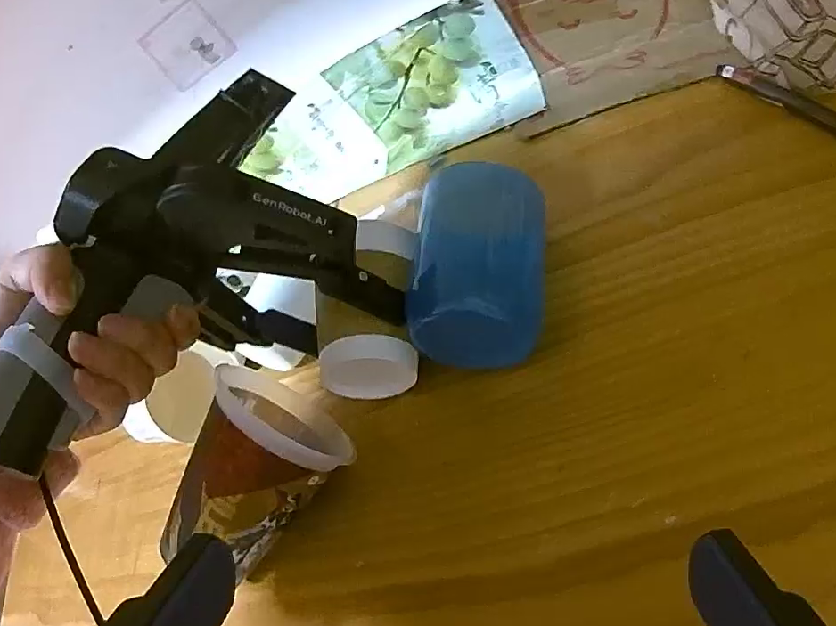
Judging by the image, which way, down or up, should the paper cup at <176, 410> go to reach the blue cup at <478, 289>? up
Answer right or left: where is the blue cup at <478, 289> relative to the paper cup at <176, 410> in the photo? right
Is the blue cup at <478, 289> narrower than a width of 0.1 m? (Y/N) Y
